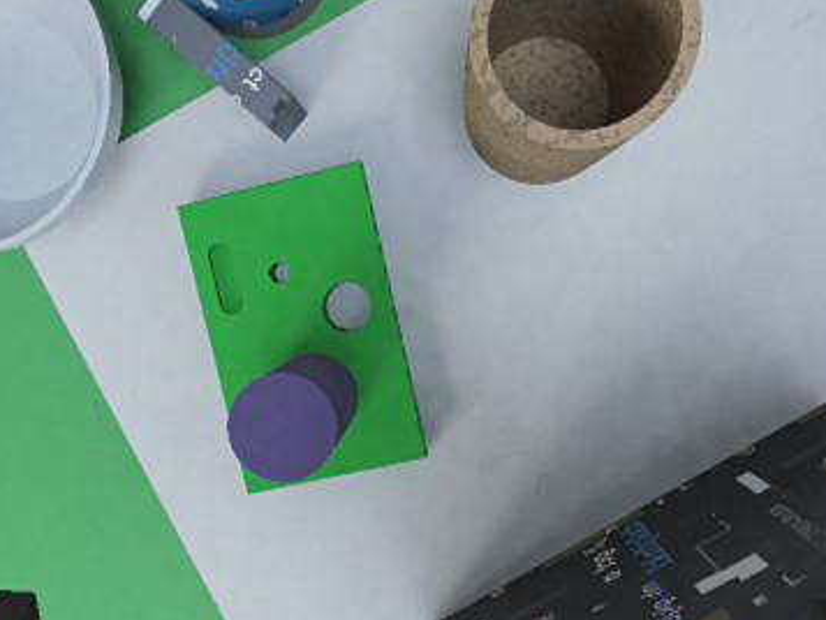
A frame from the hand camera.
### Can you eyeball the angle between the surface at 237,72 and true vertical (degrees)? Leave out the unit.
90

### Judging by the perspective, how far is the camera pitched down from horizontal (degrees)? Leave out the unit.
87

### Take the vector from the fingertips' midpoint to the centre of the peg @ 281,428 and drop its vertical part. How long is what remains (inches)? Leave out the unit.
1.6

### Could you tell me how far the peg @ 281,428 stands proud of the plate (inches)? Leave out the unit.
2.5

